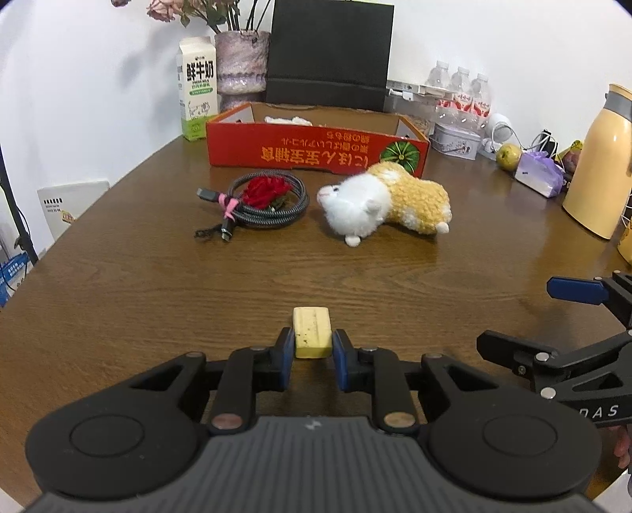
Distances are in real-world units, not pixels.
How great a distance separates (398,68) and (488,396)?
0.752 m

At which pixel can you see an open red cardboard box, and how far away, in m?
[316, 148], 0.386 m

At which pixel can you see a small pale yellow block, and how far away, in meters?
(312, 331), 0.150 meters

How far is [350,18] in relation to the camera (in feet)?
1.431

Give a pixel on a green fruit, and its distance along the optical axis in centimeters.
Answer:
(508, 156), 54.3 centimeters

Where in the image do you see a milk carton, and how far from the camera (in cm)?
[196, 88], 48.3 cm

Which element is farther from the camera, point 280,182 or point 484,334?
point 280,182

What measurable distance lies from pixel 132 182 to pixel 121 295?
259 millimetres

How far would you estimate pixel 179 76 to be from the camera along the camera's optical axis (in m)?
0.469

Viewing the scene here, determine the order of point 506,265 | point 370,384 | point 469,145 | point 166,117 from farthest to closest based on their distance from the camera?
point 166,117 → point 469,145 → point 506,265 → point 370,384

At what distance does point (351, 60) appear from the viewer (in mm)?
495

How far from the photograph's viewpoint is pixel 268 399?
15.0 centimetres

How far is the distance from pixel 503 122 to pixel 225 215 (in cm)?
72.6

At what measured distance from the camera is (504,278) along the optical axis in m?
0.248

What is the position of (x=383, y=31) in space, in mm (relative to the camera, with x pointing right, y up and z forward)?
(138, 466, 444)

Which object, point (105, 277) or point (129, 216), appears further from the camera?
point (129, 216)

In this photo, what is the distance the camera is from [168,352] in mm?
165

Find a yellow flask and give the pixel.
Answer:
[602, 161]

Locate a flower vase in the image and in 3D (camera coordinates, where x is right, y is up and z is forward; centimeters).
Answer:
[241, 64], at (-14.8, 40.4, 48.6)

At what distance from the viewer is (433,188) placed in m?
0.271

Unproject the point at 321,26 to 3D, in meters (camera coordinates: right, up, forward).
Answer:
(0.014, 0.479, 0.452)

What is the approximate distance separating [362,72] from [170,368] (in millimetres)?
619

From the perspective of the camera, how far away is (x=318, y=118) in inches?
21.91
